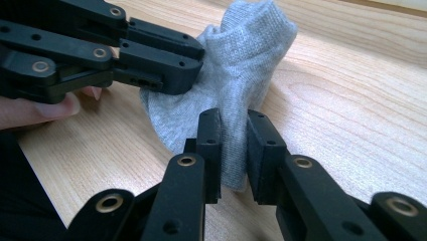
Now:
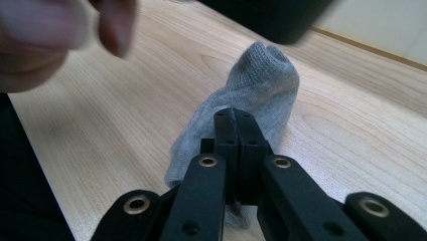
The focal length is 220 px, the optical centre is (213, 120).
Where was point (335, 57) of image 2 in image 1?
[322, 17]
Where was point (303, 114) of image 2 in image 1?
[290, 84]
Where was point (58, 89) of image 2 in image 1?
hidden
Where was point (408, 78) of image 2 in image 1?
[404, 28]
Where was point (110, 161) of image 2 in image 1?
[98, 158]
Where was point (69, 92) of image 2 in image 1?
hidden
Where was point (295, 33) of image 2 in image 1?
moved
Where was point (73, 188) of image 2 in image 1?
[65, 189]
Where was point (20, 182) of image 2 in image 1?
[26, 188]
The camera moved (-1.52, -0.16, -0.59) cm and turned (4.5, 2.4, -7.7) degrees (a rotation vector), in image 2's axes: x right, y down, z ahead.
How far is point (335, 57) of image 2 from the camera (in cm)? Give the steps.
Same point in image 1: (322, 17)
Lens distortion: small
With the camera's turn undone = (322, 17) rotated by (-4.5, -2.4, 7.7) degrees = (319, 53)
Shift in x = 319 − 335 = -16 px
Pixels from centre = 319 − 213 = 106 px
Depth = (focal length × move right − pixels from centre × move ahead) / shift = (220 × (-1.52) − 106 × (-0.59)) / (-16) = (-334.4 − (-62.54)) / (-16) = -271.86 / (-16) = 17.0 cm
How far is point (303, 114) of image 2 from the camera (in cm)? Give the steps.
Same point in image 1: (290, 84)
Lens distortion: small
With the camera's turn undone = (290, 84) rotated by (-4.5, -2.4, 7.7) degrees = (282, 112)
Shift in x = 282 − 303 = -21 px
Pixels from centre = 282 − 213 = 69 px
Depth = (focal length × move right − pixels from centre × move ahead) / shift = (220 × (-1.52) − 69 × (-0.59)) / (-21) = (-334.4 − (-40.71)) / (-21) = -293.69 / (-21) = 14.0 cm
